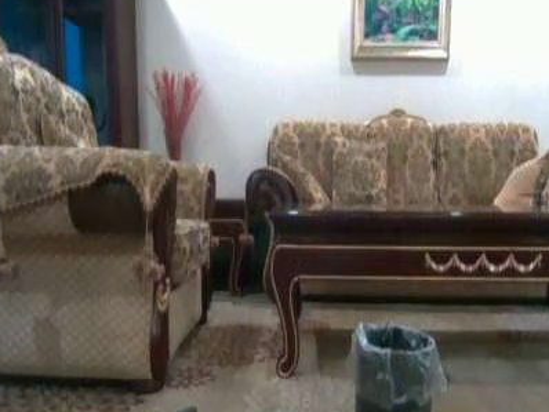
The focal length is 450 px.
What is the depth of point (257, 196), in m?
2.879
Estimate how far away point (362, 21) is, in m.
3.594
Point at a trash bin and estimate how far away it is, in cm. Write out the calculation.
Pixel: (396, 364)
Edges: (356, 397), (432, 397)
Span in the image = 432 − 356 = 76 px
Actual span ≈ 19.8 cm
Depth = focal length × actual span / span in the image = 450 × 19.8 / 76 = 117.2 cm
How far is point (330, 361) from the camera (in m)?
1.969
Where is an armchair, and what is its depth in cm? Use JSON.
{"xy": [65, 261], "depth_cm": 160.5}
